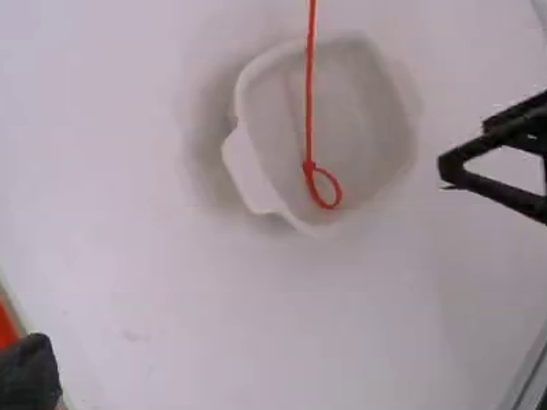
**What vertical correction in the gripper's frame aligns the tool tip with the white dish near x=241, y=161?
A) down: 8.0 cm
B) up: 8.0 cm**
A) down: 8.0 cm

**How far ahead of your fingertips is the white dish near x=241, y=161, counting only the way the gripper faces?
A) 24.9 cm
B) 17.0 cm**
A) 24.9 cm

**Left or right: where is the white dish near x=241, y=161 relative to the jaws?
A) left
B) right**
A) left

